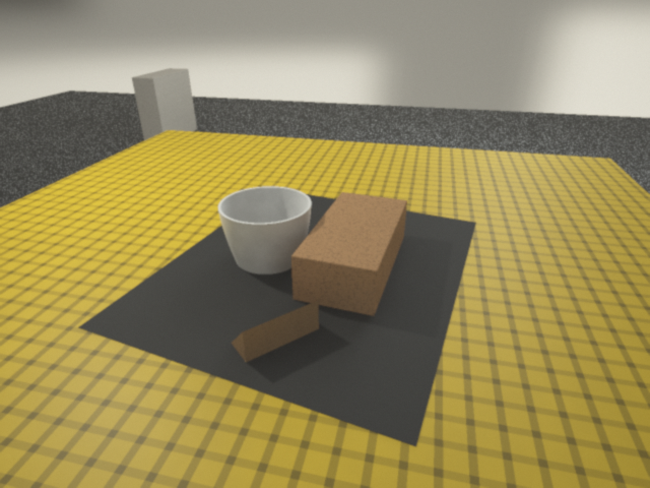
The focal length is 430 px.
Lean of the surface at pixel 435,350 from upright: 90 deg
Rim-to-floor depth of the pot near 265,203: 0.071 m
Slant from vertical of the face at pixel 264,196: 6 deg
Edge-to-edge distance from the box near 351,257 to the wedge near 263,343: 0.019 m
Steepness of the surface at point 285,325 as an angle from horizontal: 90 deg
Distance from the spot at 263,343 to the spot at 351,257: 0.132 m
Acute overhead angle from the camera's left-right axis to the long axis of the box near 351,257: 71 deg
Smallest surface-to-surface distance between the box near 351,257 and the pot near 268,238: 0.012 m
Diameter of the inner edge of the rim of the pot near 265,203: 0.113 m
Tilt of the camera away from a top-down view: 61 deg
